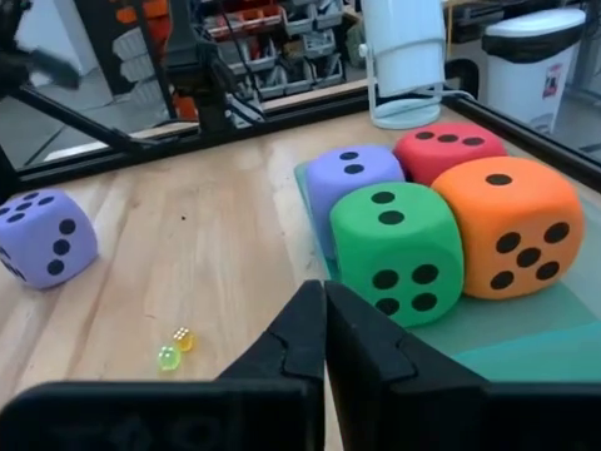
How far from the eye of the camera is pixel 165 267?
41.1 cm

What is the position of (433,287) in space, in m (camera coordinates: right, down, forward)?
(0.087, 0.041, 0.272)

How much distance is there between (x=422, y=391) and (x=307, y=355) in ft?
0.072

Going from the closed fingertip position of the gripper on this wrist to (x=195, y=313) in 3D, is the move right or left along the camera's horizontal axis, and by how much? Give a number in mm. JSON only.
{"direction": "left", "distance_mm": 96}

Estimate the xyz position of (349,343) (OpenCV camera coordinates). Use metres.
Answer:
(0.009, 0.022, 0.077)

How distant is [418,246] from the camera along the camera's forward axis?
0.254 meters

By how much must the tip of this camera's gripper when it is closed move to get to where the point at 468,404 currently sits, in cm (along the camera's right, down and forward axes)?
(1.0, -0.3, -7.1)

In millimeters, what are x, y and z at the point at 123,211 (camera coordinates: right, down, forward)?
(-236, -19, 532)

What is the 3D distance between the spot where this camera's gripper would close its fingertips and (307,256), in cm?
27.7

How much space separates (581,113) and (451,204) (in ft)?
8.486

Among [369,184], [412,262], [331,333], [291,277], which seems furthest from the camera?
[291,277]

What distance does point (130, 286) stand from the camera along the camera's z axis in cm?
39.5

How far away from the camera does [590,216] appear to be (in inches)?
14.42

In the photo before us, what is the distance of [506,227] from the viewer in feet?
0.865

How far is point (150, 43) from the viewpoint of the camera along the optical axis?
8.217ft

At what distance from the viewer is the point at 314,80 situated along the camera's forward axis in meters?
2.278

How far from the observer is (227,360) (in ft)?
0.983

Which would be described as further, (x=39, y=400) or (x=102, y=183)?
(x=102, y=183)

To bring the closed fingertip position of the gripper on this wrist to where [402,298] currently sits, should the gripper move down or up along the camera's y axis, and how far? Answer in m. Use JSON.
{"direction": "down", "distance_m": 0.029}

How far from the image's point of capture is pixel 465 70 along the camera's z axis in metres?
0.689

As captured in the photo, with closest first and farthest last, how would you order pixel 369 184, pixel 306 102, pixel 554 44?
1. pixel 369 184
2. pixel 306 102
3. pixel 554 44

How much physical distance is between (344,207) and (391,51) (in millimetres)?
351

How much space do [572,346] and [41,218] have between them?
436 millimetres

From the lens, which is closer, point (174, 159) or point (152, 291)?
point (152, 291)

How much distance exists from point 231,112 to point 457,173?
46.2 cm

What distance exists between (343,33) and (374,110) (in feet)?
5.959

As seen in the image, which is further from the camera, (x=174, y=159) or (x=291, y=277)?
(x=174, y=159)
